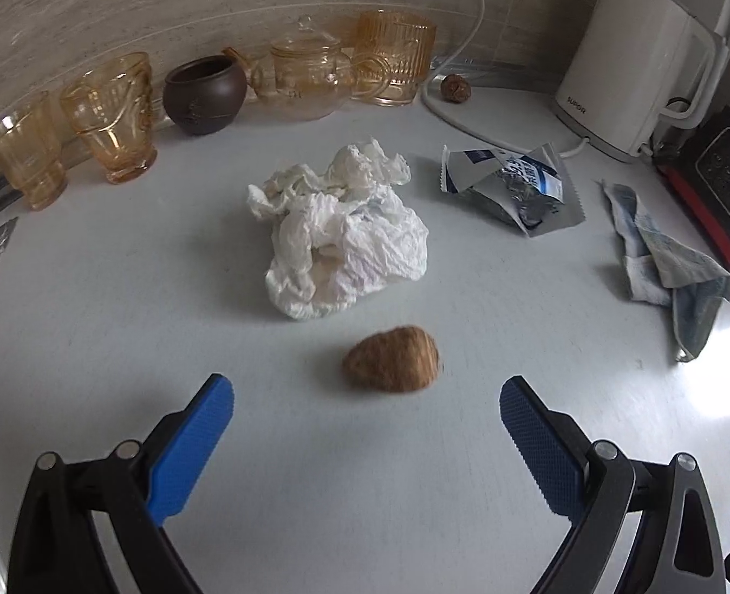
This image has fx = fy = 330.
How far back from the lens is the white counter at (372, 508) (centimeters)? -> 11.8 centimeters
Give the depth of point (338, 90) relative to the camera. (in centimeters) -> 24.9 centimeters
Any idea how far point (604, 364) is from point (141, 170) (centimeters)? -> 35.5 centimeters
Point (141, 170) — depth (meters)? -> 0.208 meters
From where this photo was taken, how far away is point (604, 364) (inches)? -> 6.4 inches
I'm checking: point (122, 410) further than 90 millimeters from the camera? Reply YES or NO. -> YES
